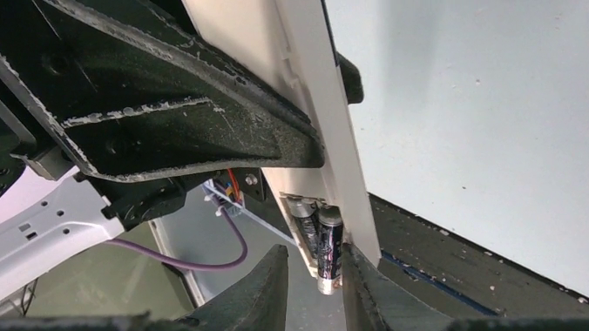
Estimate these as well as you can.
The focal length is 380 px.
Fingertips to the battery located at (301, 206), what's the distance, in mm? Tell me briefly.
Around 22mm, I'd say.

